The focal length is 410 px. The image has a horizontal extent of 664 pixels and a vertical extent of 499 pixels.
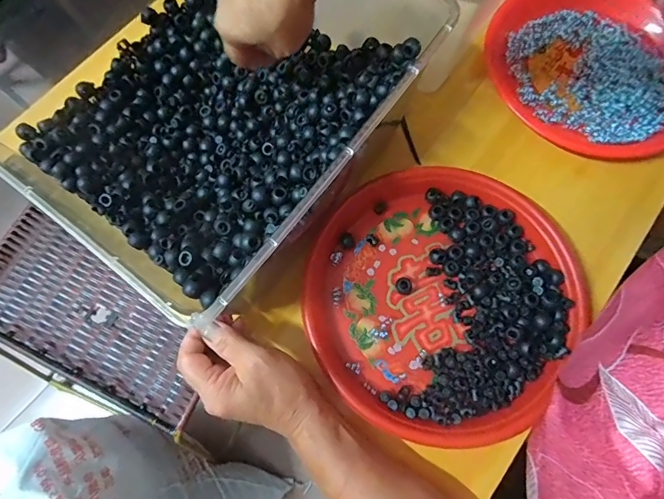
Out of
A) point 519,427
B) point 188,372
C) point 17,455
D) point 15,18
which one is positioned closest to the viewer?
point 188,372

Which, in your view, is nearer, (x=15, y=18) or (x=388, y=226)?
(x=388, y=226)

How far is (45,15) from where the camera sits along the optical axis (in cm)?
100.1

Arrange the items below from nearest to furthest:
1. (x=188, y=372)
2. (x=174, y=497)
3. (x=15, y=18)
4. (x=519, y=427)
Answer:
(x=188, y=372) < (x=519, y=427) < (x=174, y=497) < (x=15, y=18)

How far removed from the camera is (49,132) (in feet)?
1.22

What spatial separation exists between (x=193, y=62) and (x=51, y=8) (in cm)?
87.8

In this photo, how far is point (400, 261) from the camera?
38.9 centimetres

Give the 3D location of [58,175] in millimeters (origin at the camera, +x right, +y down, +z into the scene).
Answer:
(-242, -66, 363)

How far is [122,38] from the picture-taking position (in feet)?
1.33

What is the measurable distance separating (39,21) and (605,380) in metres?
1.32

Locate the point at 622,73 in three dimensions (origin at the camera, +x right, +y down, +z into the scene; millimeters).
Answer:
(312, -188, 441)

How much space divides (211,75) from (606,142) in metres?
0.41

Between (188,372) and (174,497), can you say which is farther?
(174,497)

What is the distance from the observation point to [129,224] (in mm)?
357

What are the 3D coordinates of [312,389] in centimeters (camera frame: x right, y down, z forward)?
(-1.5, 10.8, 31.6)

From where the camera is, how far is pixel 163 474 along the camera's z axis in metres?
0.58

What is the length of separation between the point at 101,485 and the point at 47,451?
0.08 metres

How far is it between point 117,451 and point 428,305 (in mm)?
479

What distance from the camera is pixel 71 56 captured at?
3.565ft

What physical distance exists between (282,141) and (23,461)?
0.48m

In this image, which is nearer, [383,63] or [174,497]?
[383,63]

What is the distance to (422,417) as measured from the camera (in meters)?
0.34

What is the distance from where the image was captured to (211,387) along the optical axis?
0.953ft
